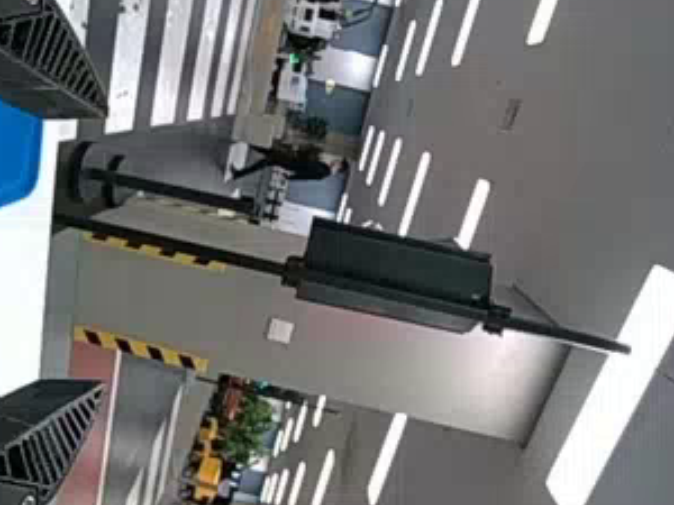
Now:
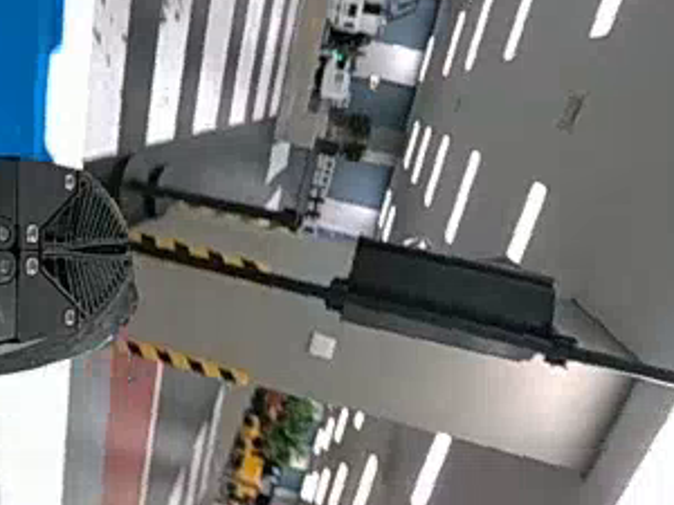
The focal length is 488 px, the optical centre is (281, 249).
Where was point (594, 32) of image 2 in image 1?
[530, 39]
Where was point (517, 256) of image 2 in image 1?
[465, 244]
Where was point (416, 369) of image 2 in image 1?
[370, 350]
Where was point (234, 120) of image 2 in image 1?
[192, 115]
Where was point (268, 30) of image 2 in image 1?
[225, 30]
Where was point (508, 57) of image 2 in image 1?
[455, 62]
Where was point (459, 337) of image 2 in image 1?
[407, 311]
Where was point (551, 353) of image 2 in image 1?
[488, 321]
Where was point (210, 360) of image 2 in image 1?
[169, 347]
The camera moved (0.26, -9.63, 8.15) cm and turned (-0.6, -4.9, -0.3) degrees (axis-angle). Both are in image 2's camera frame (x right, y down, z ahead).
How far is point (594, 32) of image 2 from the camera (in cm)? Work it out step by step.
Match in image 1: (530, 39)
Lens distortion: small
With the camera's turn undone = (530, 39) rotated by (0.6, 4.9, 0.3) degrees = (588, 24)
Shift in y = 24 - 32 = -8 px, too small to triangulate
Estimated depth ≈ 383.2 cm
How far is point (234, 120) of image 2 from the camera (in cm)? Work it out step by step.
Match in image 1: (192, 115)
Lens distortion: small
With the camera's turn undone = (192, 115) rotated by (0.6, 4.9, 0.3) degrees = (235, 111)
Shift in y = 111 - 120 = -9 px, too small to triangulate
Estimated depth ≈ 434.5 cm
